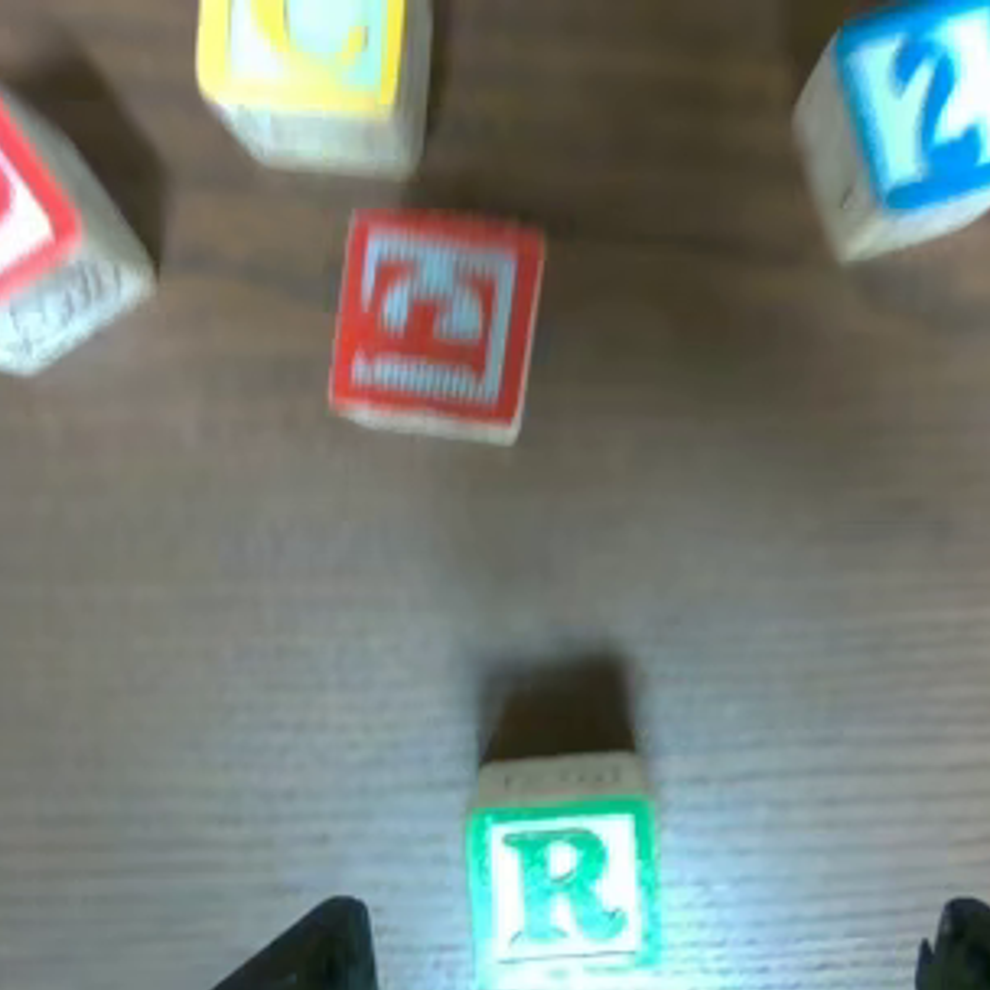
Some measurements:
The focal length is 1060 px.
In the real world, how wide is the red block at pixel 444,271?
0.029 m.
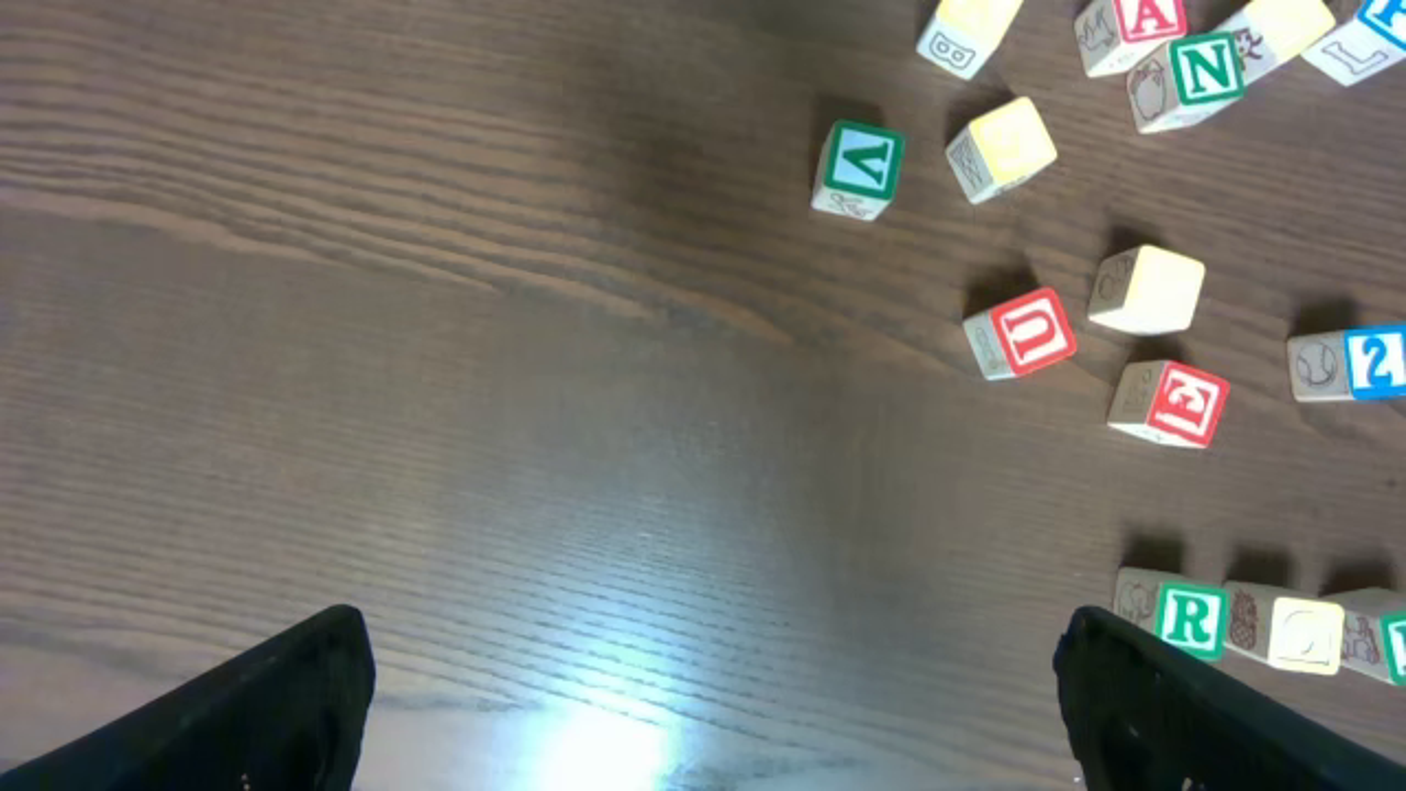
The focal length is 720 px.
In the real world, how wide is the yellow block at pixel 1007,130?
0.030 m.
